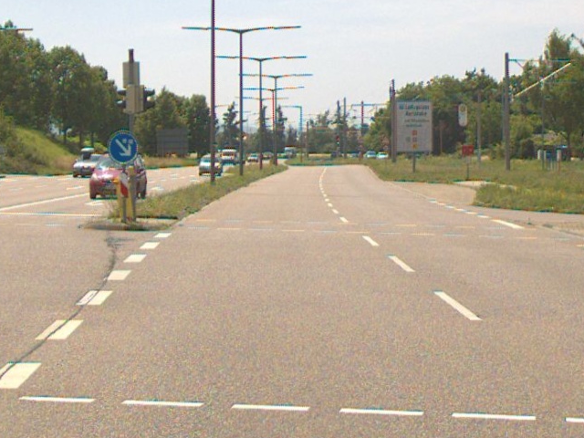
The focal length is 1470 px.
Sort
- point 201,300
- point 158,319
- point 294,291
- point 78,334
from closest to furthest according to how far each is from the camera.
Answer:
point 78,334 → point 158,319 → point 201,300 → point 294,291

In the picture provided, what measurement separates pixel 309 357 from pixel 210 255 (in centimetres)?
1134

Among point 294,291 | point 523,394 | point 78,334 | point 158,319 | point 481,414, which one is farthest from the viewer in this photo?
point 294,291

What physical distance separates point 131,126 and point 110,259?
39.7 ft

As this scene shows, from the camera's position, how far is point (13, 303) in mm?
15398

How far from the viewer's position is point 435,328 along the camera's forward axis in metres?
13.2

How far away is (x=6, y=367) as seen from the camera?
1080 centimetres

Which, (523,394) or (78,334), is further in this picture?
(78,334)

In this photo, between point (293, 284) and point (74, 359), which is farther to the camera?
point (293, 284)

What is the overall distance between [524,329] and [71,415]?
5.60 meters

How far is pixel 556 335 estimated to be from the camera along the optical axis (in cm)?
1288

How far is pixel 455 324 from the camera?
538 inches

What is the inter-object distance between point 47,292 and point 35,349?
4888 mm

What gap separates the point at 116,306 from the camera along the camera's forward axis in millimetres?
15308

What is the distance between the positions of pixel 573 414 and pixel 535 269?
11.8 m

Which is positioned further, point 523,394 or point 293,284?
point 293,284

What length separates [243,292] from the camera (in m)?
16.8

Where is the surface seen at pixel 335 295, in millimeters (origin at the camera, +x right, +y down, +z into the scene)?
(479, 807, 16467)

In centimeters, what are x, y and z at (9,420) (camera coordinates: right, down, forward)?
(-164, 111, 864)

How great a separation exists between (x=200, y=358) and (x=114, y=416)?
2.47 meters

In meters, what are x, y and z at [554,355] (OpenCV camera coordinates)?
(2.06, 1.02, 11.58)

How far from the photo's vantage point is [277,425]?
8.52 m

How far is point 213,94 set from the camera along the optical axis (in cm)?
6379
